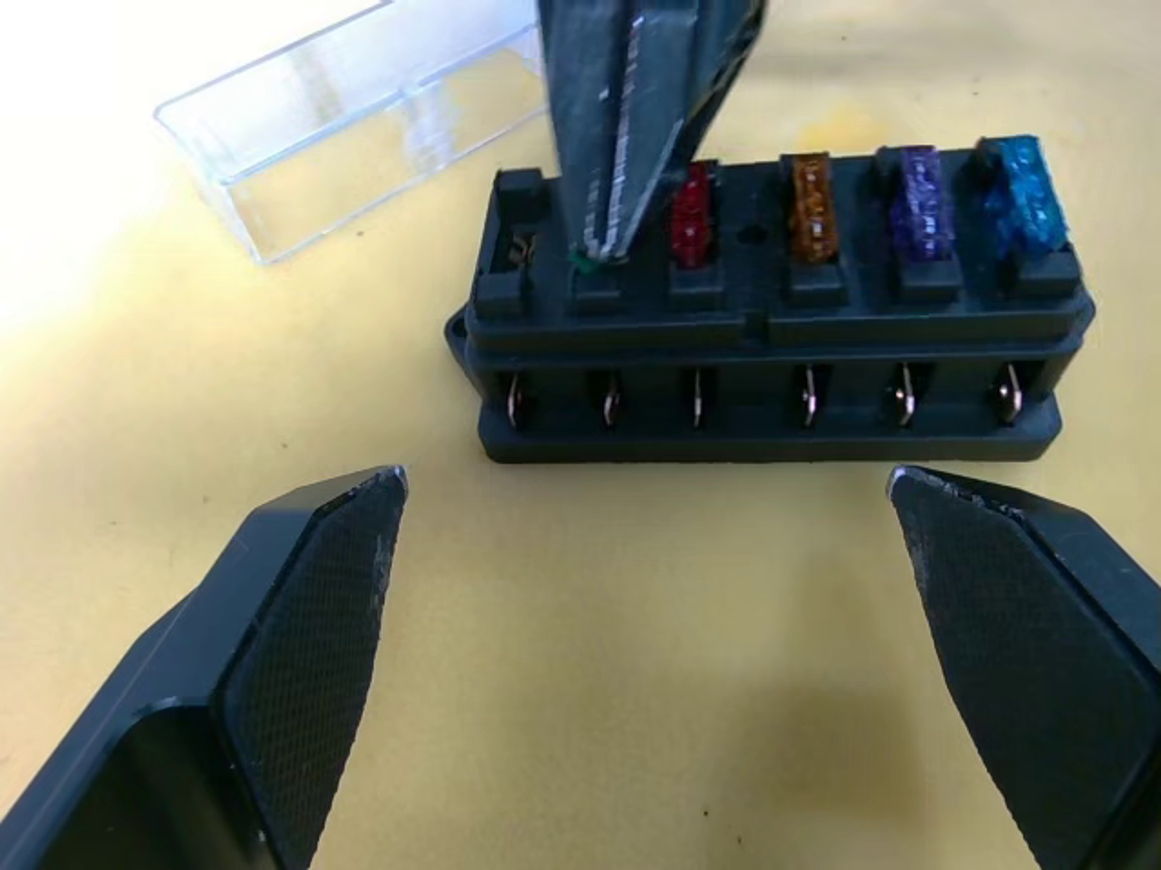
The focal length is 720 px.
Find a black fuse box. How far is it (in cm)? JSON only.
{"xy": [755, 354], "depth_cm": 10.9}
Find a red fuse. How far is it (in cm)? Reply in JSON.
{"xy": [692, 234], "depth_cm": 10.7}
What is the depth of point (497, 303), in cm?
10.7
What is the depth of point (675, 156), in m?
0.099
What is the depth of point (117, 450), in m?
0.141
